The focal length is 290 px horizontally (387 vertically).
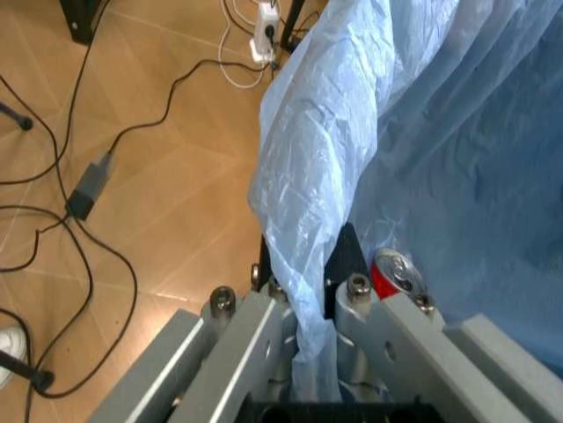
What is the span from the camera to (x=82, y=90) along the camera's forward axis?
3.177 feet

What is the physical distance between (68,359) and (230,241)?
18.61 inches

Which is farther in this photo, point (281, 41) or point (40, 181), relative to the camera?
point (281, 41)

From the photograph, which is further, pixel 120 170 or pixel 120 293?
pixel 120 170

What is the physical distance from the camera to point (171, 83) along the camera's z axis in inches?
41.97

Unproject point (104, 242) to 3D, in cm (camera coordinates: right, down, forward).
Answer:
(-51.0, 5.9, 82.4)

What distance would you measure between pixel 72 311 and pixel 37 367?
11.2 cm

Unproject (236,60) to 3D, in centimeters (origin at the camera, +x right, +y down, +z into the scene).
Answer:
(-18.5, -48.1, 118.6)

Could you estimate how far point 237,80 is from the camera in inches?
45.39

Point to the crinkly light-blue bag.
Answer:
(325,195)

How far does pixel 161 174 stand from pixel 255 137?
35.2 cm

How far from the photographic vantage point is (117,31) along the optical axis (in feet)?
3.560

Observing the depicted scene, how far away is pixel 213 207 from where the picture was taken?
3.106ft

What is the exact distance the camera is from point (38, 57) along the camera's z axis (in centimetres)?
97.1

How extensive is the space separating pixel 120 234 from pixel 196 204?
23.1 centimetres

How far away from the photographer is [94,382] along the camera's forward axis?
2.339 feet

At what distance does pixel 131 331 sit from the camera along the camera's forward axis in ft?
2.521

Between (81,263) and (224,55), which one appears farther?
(224,55)
